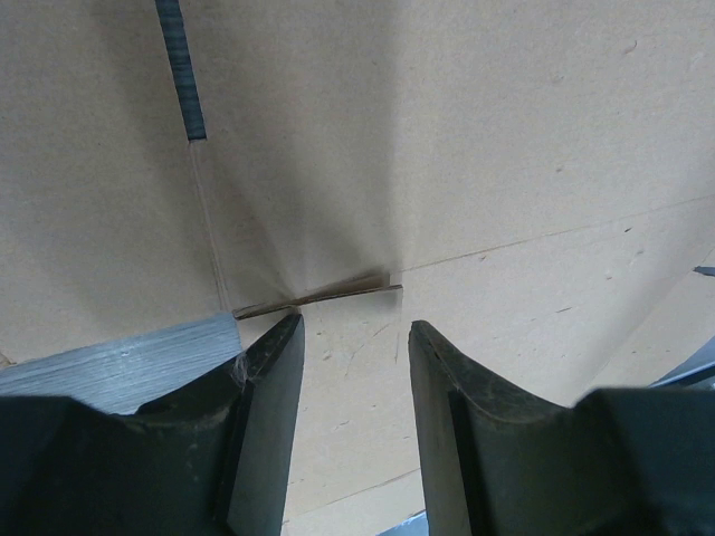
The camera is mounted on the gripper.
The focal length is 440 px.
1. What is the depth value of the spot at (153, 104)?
8.7 centimetres
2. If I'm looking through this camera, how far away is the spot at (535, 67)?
11.3 centimetres
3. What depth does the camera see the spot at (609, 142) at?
14.5 centimetres
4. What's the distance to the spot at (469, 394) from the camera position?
8.1 centimetres
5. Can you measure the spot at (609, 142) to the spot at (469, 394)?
11.1 centimetres
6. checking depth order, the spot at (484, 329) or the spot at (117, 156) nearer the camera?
the spot at (117, 156)
